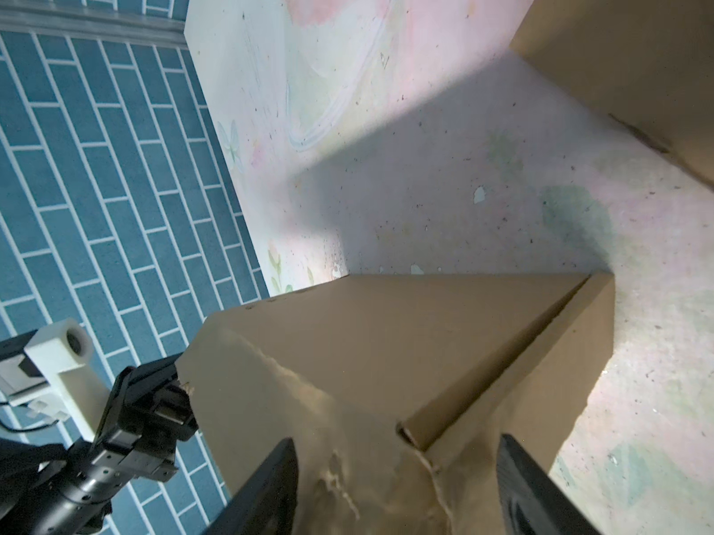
The camera sees the point at (x=162, y=100) at a depth of 67.5 cm.
When the point at (x=99, y=517) and the point at (x=626, y=434) are compared by camera distance, the farther is the point at (x=99, y=517).
The picture puts the point at (x=197, y=279) at a depth of 69.2 cm.
Of the point at (x=369, y=411) and the point at (x=225, y=174), the shallower in depth is the point at (x=369, y=411).
Judging by eye, the point at (x=633, y=487) is 17.7 cm from the camera.
The Euclidean distance from the point at (x=225, y=174) to the point at (x=369, y=411) measures 74.5 cm.
